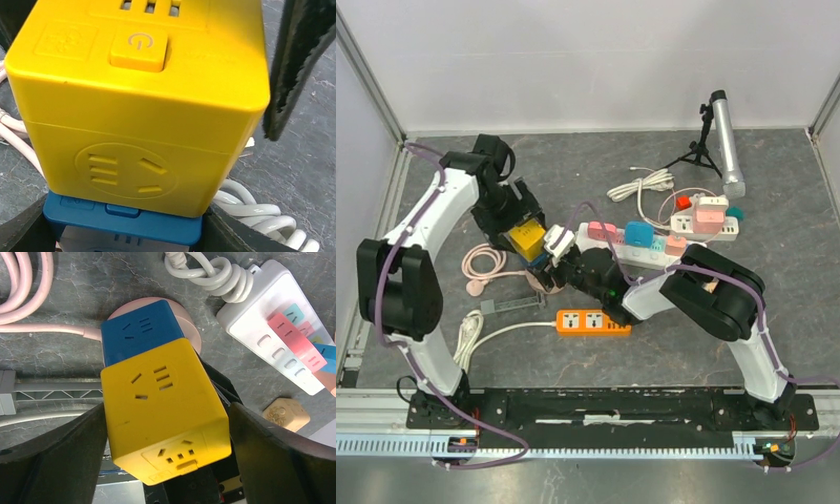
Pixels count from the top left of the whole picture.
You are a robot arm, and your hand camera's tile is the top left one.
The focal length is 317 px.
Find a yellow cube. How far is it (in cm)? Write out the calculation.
Position in the image: (141, 98)
Edge pixels: (17, 102), (267, 102)
Size in the image = 267 - 17 = 250 px
Physical size ~ 5.6 cm
Distance = focal length * physical size / size in the image = 317 * 5.6 / 250 = 7.1 cm
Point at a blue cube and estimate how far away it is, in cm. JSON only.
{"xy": [126, 233], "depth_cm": 11.3}
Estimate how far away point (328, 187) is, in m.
0.23
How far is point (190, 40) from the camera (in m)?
0.07
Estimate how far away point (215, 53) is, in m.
0.07
